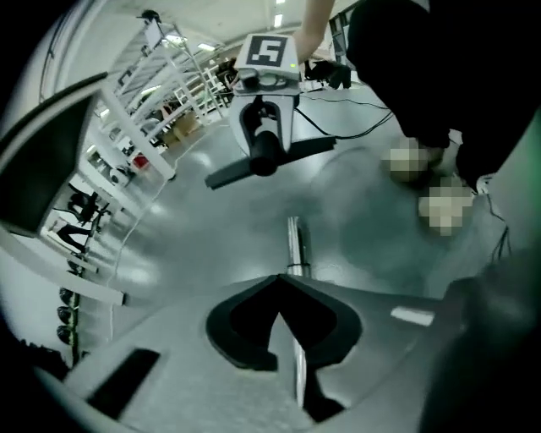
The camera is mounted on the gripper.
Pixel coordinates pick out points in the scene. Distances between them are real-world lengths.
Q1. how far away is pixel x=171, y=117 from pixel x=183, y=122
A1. about 0.23m

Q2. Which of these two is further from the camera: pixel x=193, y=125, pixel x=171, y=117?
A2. pixel x=193, y=125

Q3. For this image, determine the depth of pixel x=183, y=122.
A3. about 1.25m

